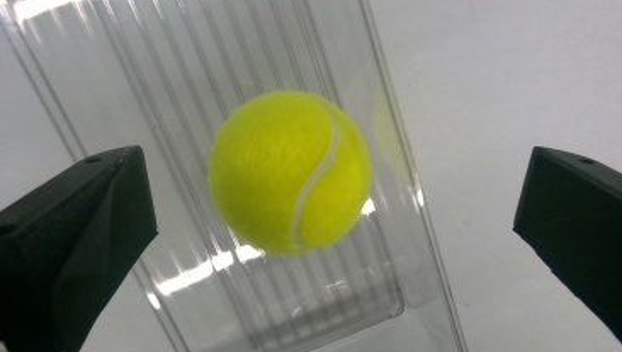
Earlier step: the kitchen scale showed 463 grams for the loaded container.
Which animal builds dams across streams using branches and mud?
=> The beaver builds dams across streams.
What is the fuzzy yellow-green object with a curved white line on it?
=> It is a tennis ball.
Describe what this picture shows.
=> A bright yellow-green tennis ball sits in a clear ridged plastic container on a pale surface, with dark gripper fingers at the left and right edges.
what is distance of the bin at <342, 283> to the camera
=> It's 211mm away.
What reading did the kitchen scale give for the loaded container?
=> The scale read 463 grams.
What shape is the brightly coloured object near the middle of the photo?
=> It is round, like a sphere.
